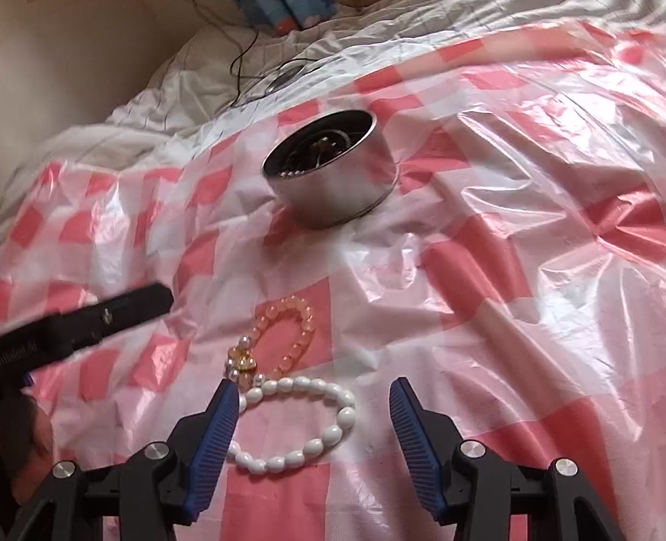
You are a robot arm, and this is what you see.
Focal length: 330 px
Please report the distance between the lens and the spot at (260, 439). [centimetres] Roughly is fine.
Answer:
15 centimetres
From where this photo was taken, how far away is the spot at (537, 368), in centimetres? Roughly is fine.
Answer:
10 centimetres
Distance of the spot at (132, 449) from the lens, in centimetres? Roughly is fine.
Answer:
15 centimetres
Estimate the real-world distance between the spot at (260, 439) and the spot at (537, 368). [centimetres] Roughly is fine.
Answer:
13 centimetres
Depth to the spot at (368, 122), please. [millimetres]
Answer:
239 millimetres
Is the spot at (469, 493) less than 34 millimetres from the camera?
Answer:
No
